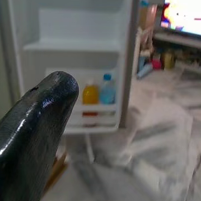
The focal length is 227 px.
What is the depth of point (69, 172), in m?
1.033
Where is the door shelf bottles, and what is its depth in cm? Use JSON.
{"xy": [90, 94], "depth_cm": 85.1}
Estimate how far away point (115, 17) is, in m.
0.773
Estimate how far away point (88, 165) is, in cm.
108.3
